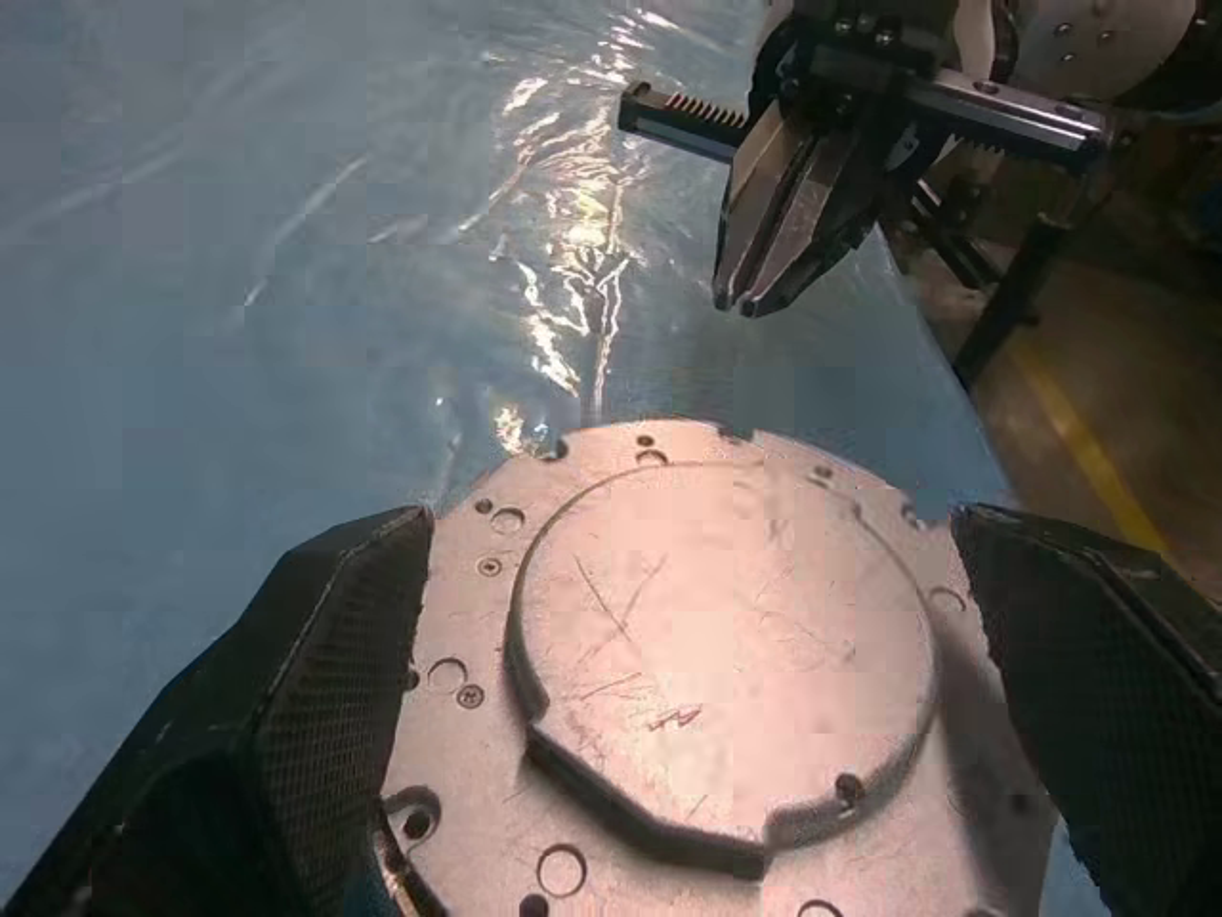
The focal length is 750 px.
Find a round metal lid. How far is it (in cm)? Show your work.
Pixel: (718, 648)
Edges: (534, 541), (911, 756)
Apparent span = sqrt((911 - 534)^2 + (756 - 541)^2) = 434 px
True span: about 5.3 cm
Distance from the camera = focal length * true span / apparent span = 750 * 5.3 / 434 = 9.2 cm
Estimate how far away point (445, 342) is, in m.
0.223
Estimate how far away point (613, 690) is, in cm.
8.5
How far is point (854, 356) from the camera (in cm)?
26.4
